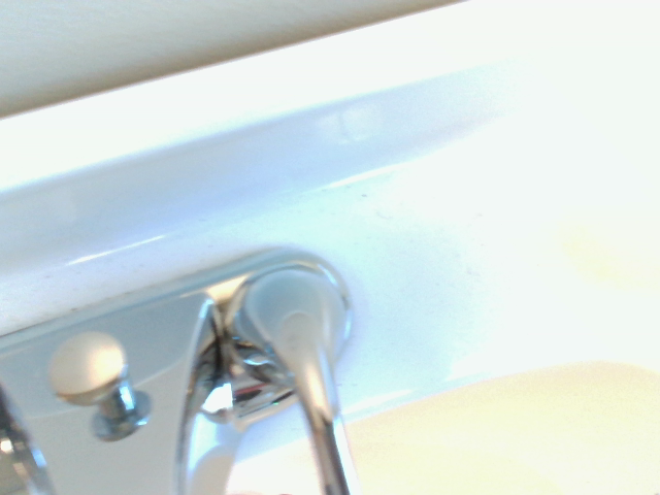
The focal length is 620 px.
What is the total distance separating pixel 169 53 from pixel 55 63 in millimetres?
40

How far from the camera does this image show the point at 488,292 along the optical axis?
241 millimetres

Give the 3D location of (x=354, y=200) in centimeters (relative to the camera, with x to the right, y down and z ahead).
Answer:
(0.9, -1.6, 23.6)

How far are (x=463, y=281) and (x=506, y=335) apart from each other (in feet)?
0.087

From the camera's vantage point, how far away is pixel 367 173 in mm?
239

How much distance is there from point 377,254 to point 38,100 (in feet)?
0.438

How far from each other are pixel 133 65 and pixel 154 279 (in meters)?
0.078

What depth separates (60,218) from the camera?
215 millimetres

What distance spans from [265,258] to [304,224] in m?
0.019

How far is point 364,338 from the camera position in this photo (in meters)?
0.233

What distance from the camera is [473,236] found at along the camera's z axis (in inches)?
9.50

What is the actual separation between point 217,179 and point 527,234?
0.395 feet

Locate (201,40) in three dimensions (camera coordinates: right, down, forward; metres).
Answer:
(-0.048, -0.074, 0.231)

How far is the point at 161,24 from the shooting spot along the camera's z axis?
0.228 metres

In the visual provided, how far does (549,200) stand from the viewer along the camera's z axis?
24.6 centimetres

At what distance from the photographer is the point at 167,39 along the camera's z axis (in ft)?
0.752

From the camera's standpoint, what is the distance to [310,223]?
0.765ft

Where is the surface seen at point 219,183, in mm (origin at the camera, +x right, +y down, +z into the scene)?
(-40, -21, 225)
